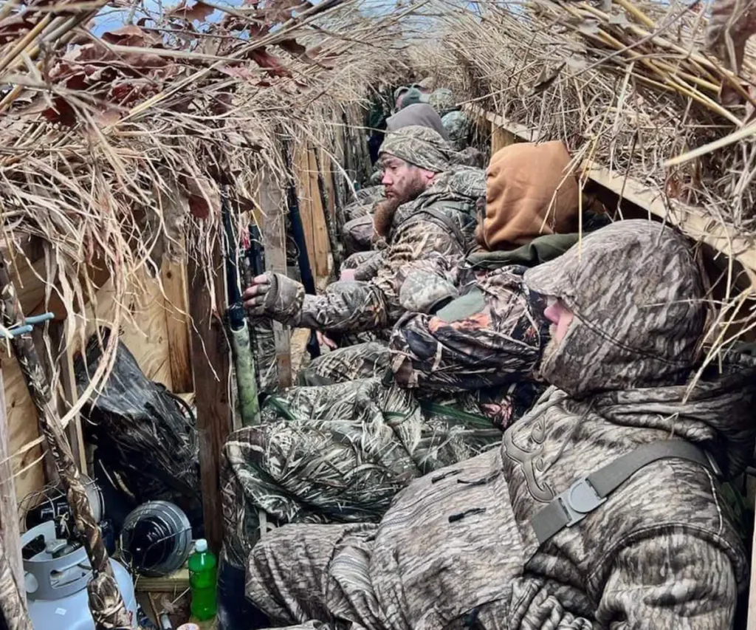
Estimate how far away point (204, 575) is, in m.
2.863
